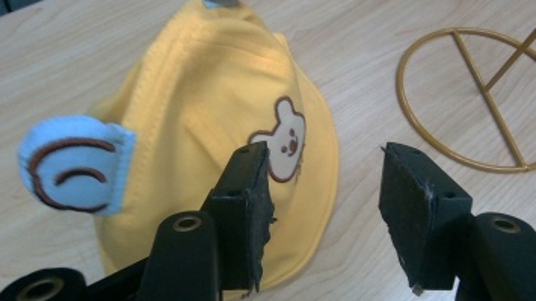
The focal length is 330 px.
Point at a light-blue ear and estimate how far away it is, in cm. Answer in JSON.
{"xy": [76, 148], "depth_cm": 12.2}
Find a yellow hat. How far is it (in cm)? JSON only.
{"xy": [216, 94], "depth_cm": 16.6}
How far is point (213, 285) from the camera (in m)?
0.056
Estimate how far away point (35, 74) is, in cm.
29.6
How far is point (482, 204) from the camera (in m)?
0.254
